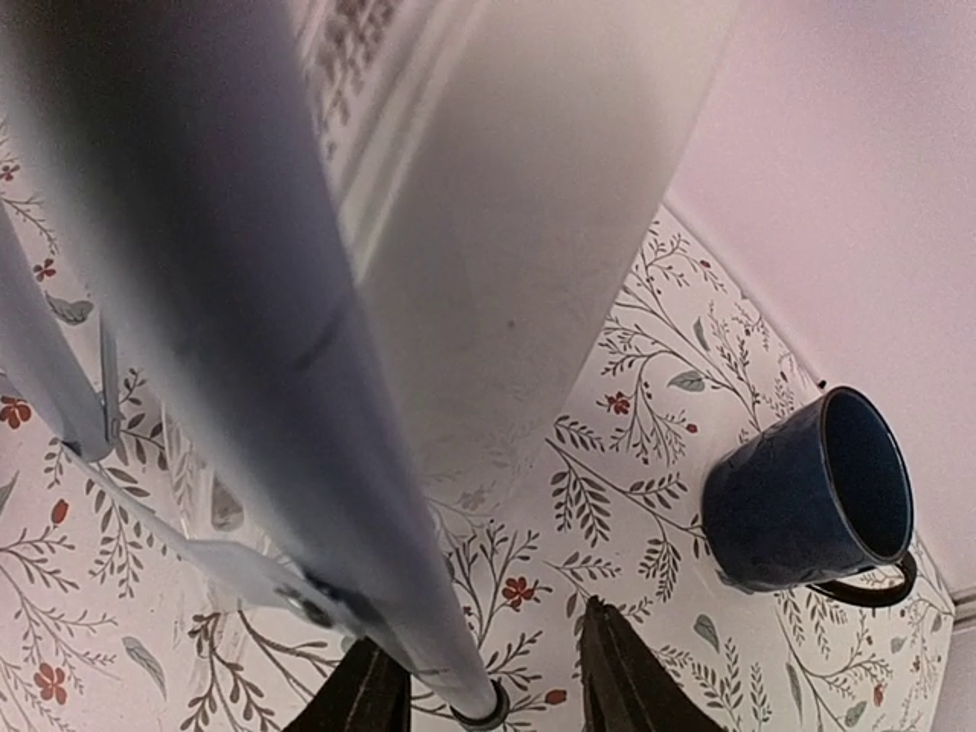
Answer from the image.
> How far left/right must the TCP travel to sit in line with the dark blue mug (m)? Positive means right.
+0.132
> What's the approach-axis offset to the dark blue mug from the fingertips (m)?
0.079
